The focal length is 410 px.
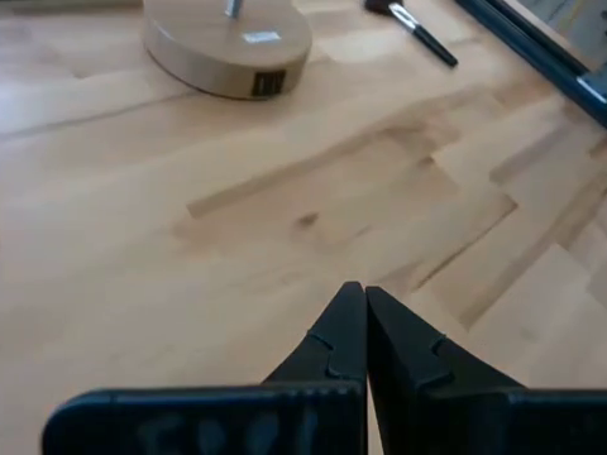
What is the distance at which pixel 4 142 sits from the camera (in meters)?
0.259

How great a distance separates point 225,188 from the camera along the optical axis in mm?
287

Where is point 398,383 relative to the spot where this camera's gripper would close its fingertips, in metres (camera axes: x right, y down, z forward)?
(-0.001, 0.007, -0.038)

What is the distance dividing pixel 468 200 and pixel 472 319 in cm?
11.9

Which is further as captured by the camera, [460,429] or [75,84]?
[75,84]

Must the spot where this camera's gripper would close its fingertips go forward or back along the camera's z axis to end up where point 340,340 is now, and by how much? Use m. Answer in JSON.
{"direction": "back", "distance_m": 0.036}

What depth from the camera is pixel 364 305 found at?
90 millimetres

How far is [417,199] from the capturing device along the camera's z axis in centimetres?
33.8

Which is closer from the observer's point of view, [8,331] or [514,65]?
[8,331]

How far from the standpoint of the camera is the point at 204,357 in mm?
220

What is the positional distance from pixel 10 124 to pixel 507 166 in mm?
414

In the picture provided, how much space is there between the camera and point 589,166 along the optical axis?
453 mm

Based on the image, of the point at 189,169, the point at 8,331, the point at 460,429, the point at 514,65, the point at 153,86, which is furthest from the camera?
the point at 514,65

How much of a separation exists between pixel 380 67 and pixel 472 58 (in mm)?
166

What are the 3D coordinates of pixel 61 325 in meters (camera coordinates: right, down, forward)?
(-0.120, 0.049, 0.210)

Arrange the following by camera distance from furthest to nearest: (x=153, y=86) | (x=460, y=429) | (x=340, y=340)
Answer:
(x=153, y=86) > (x=340, y=340) > (x=460, y=429)

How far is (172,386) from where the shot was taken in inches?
8.18

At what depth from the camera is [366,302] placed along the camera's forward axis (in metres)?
0.092

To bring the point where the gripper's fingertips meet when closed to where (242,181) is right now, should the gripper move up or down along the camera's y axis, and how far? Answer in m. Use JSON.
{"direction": "up", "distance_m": 0.053}

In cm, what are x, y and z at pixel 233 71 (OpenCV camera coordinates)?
(-5.3, -12.0, 31.9)

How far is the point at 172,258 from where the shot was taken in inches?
9.70

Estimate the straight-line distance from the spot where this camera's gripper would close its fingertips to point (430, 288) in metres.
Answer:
0.195

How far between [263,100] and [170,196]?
0.131 m

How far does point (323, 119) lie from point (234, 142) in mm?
89

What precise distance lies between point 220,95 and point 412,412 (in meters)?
0.317

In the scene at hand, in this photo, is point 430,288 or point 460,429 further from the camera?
point 430,288

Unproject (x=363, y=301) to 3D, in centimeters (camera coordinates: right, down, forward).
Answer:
(1.4, 1.7, 9.3)
